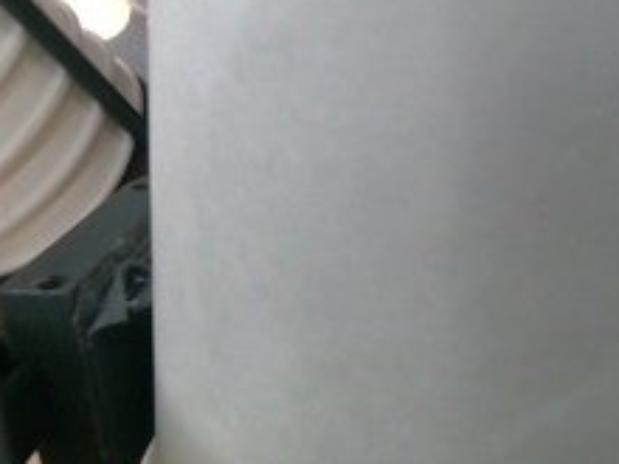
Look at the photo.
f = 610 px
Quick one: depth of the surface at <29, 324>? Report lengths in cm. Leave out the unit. 7
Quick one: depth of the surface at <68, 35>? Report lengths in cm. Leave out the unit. 18
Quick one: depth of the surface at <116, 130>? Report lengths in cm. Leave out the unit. 19
